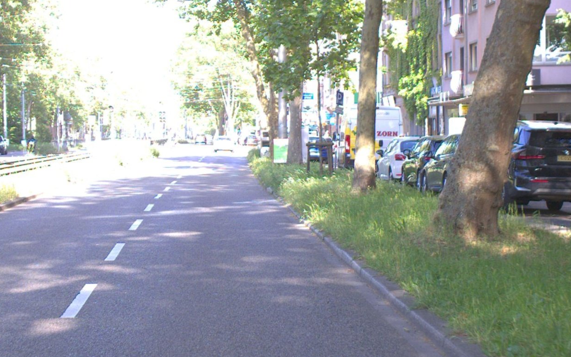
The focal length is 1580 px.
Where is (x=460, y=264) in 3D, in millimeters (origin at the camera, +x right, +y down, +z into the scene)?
(1674, 815, 15227)

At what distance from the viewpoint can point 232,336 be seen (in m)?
11.9

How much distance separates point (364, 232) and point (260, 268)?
8.53 feet

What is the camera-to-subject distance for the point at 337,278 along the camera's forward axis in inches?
665

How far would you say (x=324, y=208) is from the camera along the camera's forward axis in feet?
87.9

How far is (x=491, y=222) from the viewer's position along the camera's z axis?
19030 millimetres

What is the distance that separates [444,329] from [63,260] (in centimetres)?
790

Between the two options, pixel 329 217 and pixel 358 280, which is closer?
pixel 358 280

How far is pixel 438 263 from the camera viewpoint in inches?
599

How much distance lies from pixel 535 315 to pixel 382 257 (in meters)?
6.35

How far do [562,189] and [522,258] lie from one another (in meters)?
10.8

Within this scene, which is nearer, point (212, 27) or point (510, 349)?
point (510, 349)

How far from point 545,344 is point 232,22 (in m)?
64.6

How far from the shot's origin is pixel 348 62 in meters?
41.7

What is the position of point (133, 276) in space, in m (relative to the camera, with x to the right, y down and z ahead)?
(-1.61, 1.04, 16.83)

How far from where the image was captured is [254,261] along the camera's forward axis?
18.9 meters

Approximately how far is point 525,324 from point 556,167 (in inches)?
640

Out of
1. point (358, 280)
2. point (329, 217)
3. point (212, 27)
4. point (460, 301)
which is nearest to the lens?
point (460, 301)

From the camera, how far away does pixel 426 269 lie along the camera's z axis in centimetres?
1547

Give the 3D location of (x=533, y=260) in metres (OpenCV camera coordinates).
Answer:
(2.46, 0.80, 15.82)

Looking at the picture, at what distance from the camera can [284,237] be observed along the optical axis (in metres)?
23.2

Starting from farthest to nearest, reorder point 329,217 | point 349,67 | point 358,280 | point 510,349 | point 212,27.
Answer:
point 212,27
point 349,67
point 329,217
point 358,280
point 510,349

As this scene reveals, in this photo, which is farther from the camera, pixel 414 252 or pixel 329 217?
pixel 329 217
